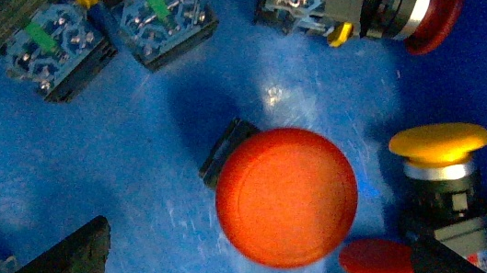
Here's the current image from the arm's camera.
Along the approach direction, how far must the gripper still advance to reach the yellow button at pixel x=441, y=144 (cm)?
5.1 centimetres.
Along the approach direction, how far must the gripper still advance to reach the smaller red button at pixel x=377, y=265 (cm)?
3.2 centimetres.
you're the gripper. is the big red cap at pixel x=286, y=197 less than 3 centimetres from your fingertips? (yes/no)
Yes.
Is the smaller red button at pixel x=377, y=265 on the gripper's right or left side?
Right.
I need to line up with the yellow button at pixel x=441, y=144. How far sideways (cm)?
7.7 centimetres to the right.
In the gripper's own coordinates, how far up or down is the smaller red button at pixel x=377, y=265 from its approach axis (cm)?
4.6 centimetres down.
